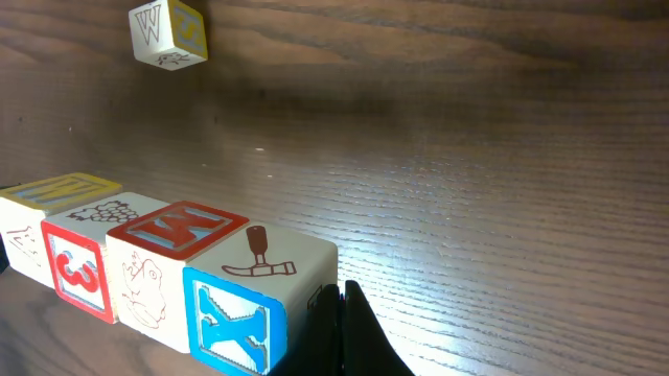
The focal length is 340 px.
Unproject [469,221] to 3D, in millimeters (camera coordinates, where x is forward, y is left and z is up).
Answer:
(173, -71, -18)

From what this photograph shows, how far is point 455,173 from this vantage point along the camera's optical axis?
0.570 ft

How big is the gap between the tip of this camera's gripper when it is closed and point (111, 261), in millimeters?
63

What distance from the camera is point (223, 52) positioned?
213 millimetres

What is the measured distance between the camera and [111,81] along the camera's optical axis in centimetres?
24.7

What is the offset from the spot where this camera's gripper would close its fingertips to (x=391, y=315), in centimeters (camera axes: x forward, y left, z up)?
(9.6, -3.4, -3.8)

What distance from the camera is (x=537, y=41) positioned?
157mm

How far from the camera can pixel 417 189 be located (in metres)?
0.180

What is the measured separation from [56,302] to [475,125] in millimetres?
354

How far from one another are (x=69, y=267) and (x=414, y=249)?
14.9 cm

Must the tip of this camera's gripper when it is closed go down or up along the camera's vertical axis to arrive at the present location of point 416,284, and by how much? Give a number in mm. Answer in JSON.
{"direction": "down", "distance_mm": 19}

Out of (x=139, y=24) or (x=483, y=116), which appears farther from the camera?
(x=139, y=24)

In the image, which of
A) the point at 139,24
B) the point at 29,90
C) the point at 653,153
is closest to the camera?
the point at 653,153

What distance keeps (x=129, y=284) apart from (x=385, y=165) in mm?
131

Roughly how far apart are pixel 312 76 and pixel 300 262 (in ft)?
0.444

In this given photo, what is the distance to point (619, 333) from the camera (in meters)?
0.155

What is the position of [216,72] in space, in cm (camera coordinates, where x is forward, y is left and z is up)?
(21.6, 7.3, 7.3)

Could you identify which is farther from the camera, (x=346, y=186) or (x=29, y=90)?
(x=29, y=90)

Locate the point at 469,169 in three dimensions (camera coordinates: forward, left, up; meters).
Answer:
(0.171, -0.070, 0.008)

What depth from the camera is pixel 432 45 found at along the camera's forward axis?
172 millimetres

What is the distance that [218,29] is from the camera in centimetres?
21.3

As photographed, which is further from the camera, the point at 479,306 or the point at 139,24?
the point at 139,24

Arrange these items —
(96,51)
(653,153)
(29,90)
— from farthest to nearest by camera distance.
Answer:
(29,90)
(96,51)
(653,153)

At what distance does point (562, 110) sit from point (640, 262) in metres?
0.076

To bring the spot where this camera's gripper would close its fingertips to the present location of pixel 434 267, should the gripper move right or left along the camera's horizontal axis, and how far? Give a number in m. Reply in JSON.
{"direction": "right", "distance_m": 0.055}

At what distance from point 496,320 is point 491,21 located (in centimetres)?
14.9

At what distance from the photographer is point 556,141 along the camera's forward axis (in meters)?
0.158
